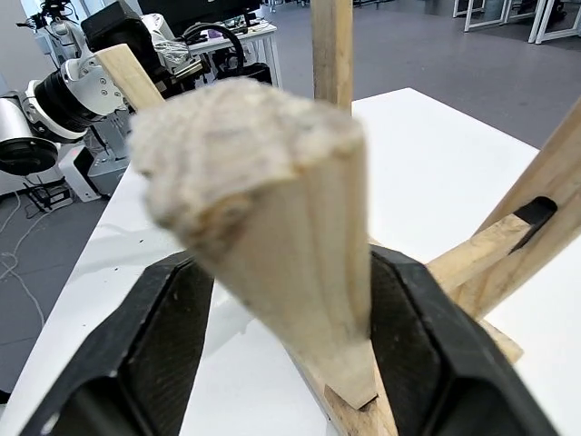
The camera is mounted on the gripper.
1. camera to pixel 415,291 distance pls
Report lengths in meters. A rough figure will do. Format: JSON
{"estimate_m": 0.06}
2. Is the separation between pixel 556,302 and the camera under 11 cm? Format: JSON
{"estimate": false}
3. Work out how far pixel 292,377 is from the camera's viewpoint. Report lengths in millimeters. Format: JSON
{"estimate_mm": 227}
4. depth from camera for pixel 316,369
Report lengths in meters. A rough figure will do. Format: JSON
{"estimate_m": 0.09}
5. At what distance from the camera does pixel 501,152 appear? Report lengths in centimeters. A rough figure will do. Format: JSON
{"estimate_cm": 42}
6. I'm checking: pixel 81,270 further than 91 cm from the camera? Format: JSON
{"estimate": false}
